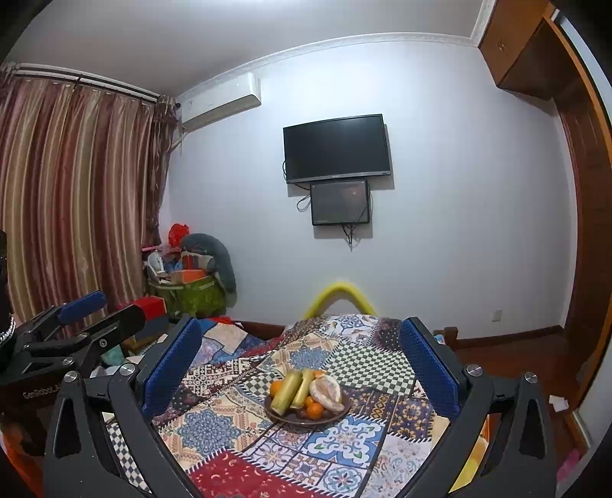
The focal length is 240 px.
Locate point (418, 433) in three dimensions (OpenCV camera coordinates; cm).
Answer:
(23.7, 35.5, 32.4)

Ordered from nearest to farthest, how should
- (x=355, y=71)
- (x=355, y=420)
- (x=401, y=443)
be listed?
(x=401, y=443) < (x=355, y=420) < (x=355, y=71)

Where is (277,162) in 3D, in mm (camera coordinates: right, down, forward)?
(-162, -691, 1699)

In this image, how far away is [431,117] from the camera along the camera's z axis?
1263 mm

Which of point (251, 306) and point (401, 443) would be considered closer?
point (401, 443)

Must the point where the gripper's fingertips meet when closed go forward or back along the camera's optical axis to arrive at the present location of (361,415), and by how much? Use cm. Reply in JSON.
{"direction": "forward", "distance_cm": 27.4}

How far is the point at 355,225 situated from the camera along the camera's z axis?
5.167ft

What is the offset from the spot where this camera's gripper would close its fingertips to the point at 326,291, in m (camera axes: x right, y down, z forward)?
(0.192, 0.230, 1.539)

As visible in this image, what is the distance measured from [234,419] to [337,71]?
6.857 feet

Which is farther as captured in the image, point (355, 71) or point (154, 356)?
point (355, 71)

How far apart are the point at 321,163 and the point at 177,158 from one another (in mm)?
1541

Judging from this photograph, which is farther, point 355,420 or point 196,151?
point 196,151

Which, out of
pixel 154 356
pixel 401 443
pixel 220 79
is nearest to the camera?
pixel 154 356

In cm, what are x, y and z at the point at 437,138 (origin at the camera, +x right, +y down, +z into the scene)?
(95.1, -79.3, 127.8)

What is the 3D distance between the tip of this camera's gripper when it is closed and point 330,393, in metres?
0.430

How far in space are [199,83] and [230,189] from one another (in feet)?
4.088

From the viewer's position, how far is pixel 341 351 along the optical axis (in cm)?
69.5

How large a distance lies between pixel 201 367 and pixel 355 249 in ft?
4.137

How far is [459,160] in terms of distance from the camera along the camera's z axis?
1.250 m

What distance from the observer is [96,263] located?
1376mm

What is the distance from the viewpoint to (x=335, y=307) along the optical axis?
1688mm

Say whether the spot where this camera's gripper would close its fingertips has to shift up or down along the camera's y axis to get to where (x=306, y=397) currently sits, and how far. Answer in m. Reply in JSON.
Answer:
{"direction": "down", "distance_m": 0.280}

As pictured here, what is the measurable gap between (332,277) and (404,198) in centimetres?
74.3

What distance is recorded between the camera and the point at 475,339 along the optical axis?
4.439 feet

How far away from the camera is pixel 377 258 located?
1.552 m

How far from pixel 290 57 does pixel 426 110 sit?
1206 mm

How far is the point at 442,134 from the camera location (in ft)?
4.131
